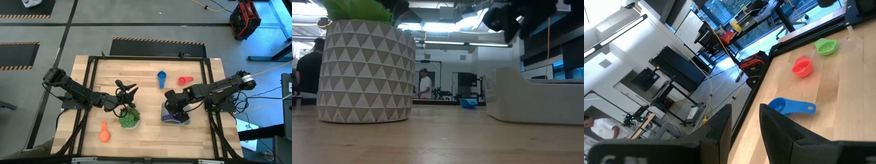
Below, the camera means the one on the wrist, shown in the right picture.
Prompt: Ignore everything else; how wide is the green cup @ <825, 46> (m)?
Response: 0.067 m

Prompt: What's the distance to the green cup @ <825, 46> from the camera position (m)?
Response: 0.463 m

